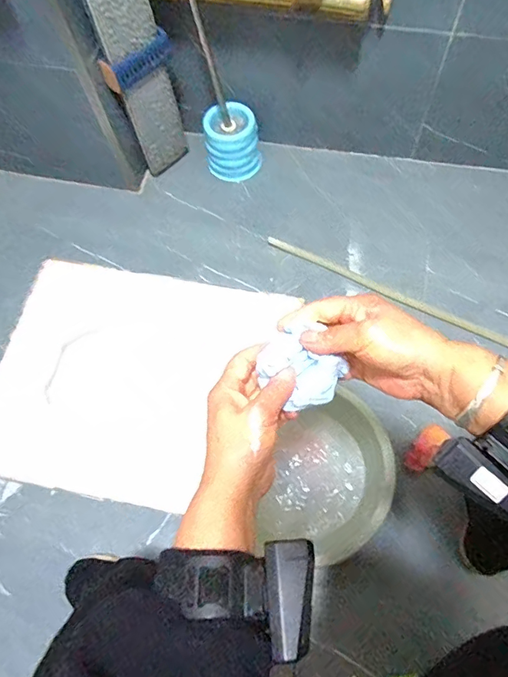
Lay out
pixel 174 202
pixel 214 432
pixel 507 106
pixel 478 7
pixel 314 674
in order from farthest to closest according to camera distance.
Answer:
pixel 174 202 → pixel 507 106 → pixel 478 7 → pixel 314 674 → pixel 214 432

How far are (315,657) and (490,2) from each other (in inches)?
40.79

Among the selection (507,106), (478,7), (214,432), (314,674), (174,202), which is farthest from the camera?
(174,202)

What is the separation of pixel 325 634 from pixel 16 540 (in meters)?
0.520

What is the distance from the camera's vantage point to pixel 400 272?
2.928ft

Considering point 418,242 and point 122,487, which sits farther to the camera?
point 418,242

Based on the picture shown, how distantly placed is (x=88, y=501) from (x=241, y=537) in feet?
1.821

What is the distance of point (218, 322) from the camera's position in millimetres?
911

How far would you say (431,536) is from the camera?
2.316 ft

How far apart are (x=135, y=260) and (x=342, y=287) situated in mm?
436

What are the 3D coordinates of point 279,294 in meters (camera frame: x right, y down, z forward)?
(0.052, -0.089, 0.898)

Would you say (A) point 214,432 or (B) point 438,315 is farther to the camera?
(B) point 438,315

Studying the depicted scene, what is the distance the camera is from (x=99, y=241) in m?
0.974

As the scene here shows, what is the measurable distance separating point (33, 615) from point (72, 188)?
82.6 cm

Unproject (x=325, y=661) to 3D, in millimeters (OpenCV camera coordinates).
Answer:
(104, 468, 640)

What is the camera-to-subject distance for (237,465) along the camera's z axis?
324mm

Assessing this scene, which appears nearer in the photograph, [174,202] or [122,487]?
[122,487]

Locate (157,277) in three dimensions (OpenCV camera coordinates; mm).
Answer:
(-199, -127, 940)

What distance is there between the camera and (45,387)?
2.931ft

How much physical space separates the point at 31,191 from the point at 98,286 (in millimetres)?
299

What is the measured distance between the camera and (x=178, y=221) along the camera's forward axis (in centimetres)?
99.7

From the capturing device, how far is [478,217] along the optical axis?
93.5 cm

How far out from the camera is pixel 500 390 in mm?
307
